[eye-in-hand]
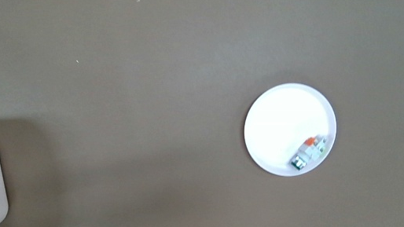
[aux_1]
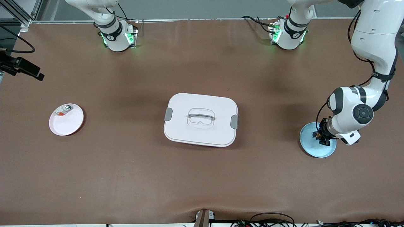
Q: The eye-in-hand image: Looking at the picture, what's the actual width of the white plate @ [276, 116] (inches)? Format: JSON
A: {"value_in": 7.3}
